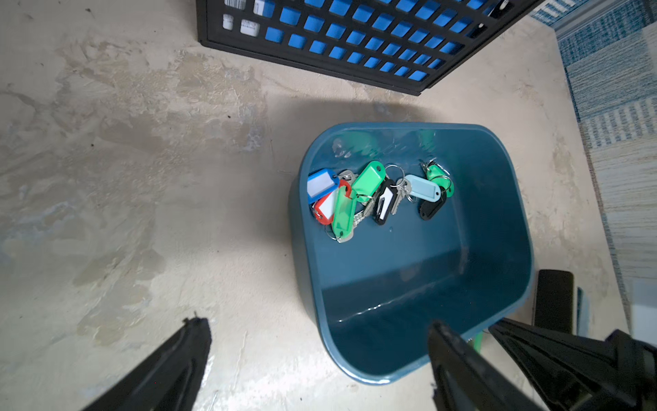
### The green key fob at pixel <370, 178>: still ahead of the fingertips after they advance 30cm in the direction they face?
no

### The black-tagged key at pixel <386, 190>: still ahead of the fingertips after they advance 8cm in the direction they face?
yes

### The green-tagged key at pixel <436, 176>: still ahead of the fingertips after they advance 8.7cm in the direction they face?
yes

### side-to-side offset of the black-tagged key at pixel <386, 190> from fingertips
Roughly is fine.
That's 7cm right.

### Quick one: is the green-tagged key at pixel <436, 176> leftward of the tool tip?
no

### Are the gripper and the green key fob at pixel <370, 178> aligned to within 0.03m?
no

